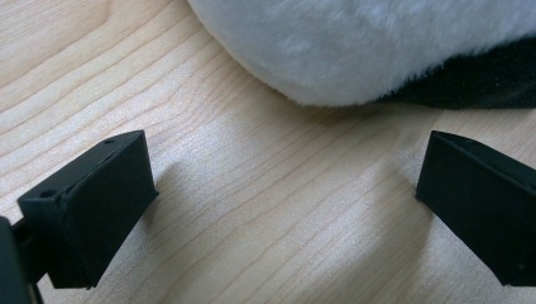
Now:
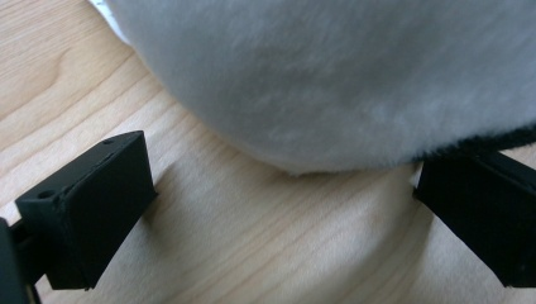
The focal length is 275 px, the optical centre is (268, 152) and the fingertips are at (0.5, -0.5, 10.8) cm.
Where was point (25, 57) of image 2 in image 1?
[79, 0]
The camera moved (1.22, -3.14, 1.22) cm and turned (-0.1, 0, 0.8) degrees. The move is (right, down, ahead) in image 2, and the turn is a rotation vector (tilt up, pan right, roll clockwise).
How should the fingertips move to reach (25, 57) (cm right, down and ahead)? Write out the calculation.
Match in image 1: (79, 0)
Lens distortion: small
Corrected for the turn = (79, 0) rotated by (0.1, 0, -0.8) degrees = (77, 2)
Disparity in y = 2 − 57 = -55 px
Pixels from centre = 2 − 152 = -150 px
Depth = (focal length × move down − pixels from centre × move ahead) ÷ disparity = (275 × (-3.14) − (-150) × 1.22) ÷ (-55) = (-863.5 − (-183)) ÷ (-55) = -680.5 ÷ (-55) = 12.4 cm
Right of the camera = (x − centre x) × depth ÷ focal length = (25 − 268) × 12.4 ÷ 275 = -11.0 cm
Down from the camera = (y − centre y) × depth ÷ focal length = (57 − 152) × 12.4 ÷ 275 = -4.3 cm
From the fingertips = (right, down, depth) − fingertips = (-11.0, -4.3, 12.4) − (0.5, -0.5, 10.8) = (-11.5, -3.8, 1.6) cm
Would the fingertips close on that exact spot? no
